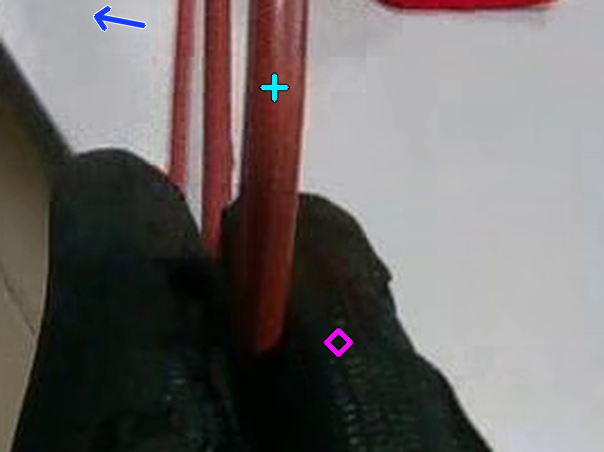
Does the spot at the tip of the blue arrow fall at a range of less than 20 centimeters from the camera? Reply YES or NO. NO
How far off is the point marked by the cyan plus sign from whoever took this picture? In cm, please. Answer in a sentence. The depth is 6.3 centimeters.
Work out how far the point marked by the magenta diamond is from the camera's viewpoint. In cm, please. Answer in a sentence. The point marked by the magenta diamond sits about 6.6 centimeters away.
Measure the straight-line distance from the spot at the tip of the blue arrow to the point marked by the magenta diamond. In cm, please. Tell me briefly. Somewhere around 20.9 centimeters.
